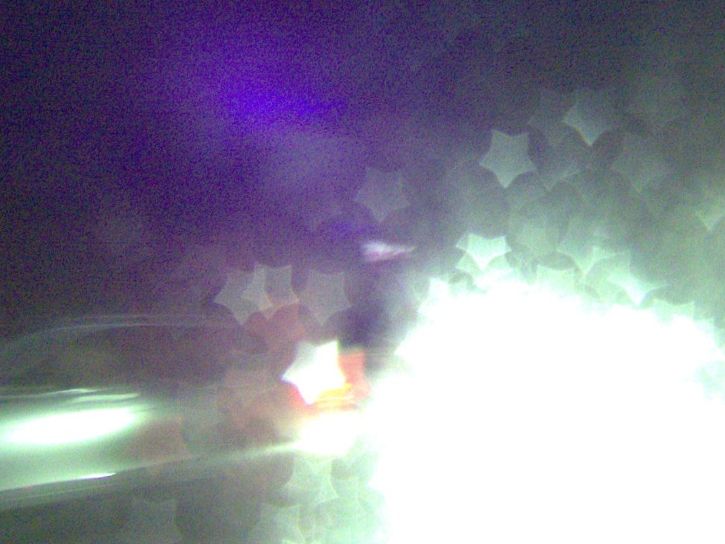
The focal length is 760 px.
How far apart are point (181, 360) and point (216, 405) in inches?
18.7

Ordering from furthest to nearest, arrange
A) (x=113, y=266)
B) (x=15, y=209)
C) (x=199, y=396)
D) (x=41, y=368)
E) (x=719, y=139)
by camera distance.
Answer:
(x=719, y=139) > (x=15, y=209) > (x=113, y=266) > (x=199, y=396) > (x=41, y=368)

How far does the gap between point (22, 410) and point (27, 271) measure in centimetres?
4414

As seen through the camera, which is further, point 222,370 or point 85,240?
point 85,240

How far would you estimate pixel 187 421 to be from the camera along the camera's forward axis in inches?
228

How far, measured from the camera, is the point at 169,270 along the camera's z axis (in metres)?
32.5

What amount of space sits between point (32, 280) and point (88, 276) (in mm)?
18086

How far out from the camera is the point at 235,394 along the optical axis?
6.03m

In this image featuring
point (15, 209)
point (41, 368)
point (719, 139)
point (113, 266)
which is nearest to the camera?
point (41, 368)

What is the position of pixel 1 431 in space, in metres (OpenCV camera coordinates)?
(-2.31, 0.99, 5.05)

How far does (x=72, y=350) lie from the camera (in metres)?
5.75

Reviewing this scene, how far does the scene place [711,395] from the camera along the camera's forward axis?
4.34 m

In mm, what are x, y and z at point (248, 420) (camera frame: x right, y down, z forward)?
(-895, 1130, 6071)

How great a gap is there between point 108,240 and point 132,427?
2775 cm

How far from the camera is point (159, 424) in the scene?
5638mm

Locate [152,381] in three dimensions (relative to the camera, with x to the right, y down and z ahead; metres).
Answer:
(-1.53, 0.77, 5.68)

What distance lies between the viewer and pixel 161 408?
224 inches

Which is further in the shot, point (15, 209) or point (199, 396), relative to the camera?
point (15, 209)

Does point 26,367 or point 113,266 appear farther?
point 113,266

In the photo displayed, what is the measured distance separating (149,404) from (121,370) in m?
0.31

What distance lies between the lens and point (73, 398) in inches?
211

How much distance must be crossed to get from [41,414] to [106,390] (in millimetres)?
428

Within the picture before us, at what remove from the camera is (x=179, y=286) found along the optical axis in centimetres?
3263
